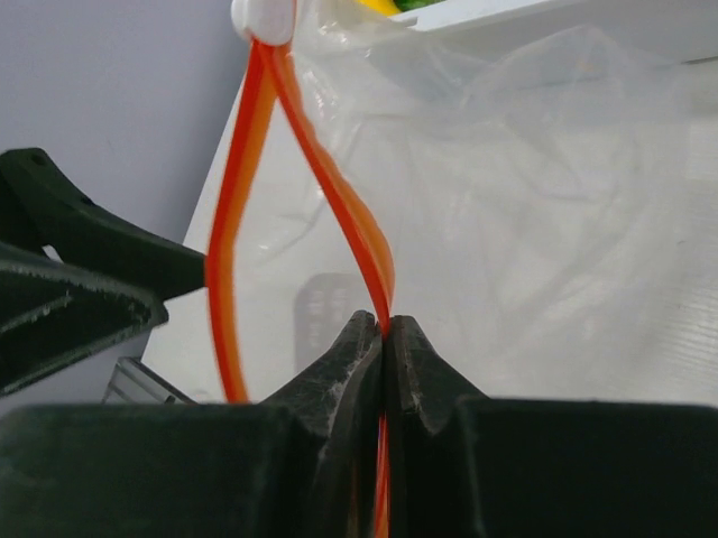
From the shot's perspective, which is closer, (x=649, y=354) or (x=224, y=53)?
(x=649, y=354)

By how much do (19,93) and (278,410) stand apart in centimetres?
69.4

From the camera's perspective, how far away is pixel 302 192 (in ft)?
1.852

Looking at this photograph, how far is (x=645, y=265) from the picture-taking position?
33.8 cm

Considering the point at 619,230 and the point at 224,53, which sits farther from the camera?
the point at 224,53

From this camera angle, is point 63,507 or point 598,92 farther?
point 598,92

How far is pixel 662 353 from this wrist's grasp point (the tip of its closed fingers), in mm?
267

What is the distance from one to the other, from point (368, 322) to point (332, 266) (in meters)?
0.382

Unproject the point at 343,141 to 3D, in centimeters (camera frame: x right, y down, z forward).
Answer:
(-1.6, -14.5, 55.3)

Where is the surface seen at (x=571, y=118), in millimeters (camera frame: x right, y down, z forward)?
(182, -129, 399)

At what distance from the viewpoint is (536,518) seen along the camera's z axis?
2.9cm

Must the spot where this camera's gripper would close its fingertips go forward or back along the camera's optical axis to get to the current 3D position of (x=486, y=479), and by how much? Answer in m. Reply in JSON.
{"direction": "back", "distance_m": 0.116}

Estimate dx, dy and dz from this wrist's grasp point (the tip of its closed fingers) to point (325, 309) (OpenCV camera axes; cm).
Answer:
(-4.2, 2.5, 36.4)

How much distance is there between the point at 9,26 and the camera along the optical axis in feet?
1.830

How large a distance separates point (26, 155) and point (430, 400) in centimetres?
26.7

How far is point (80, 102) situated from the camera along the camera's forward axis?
0.621 meters

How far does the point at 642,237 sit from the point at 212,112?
622mm

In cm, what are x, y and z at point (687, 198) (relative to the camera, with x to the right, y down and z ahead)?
(23.7, -5.1, 33.1)

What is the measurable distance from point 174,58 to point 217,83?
6.9 centimetres

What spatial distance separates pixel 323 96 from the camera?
583mm

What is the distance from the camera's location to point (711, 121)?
0.332 meters

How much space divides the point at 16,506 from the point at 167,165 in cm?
74.7

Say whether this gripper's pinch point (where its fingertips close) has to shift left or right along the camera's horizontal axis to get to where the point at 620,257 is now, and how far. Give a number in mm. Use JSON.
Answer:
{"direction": "right", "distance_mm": 190}

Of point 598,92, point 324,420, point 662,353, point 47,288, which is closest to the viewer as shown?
point 324,420

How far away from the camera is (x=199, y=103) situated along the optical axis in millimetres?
724

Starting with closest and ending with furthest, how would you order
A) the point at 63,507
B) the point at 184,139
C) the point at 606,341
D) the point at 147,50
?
the point at 63,507
the point at 606,341
the point at 147,50
the point at 184,139

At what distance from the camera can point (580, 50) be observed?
354 mm
